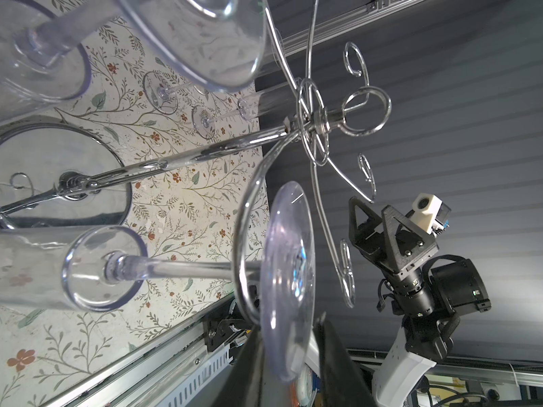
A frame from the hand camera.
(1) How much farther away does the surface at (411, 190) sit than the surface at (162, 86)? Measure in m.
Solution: 0.200 m
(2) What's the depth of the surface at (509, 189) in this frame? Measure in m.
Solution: 0.549 m
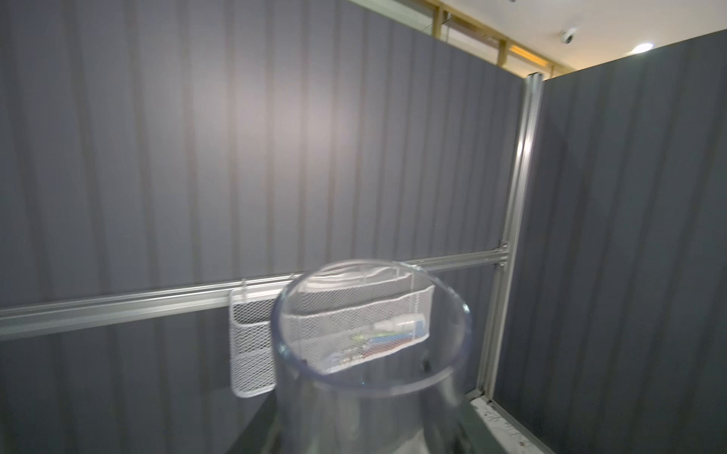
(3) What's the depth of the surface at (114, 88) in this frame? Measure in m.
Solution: 0.337 m
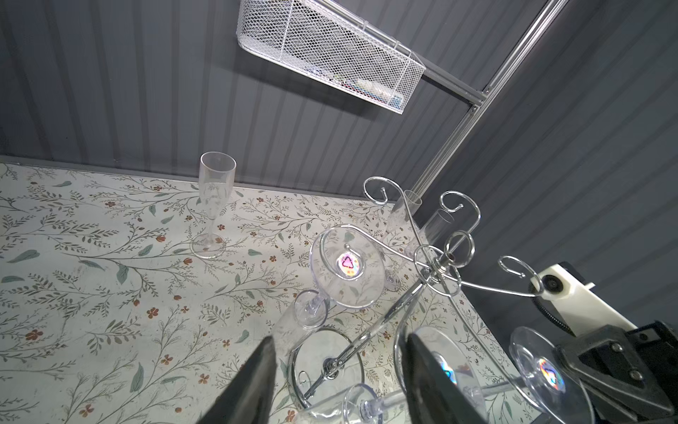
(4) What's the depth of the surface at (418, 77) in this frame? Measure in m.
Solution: 0.554 m
